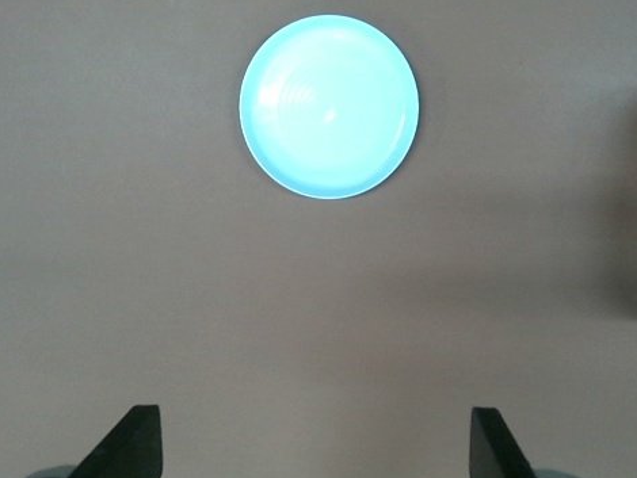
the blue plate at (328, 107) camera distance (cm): 55.6
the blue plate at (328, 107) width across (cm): 18.9
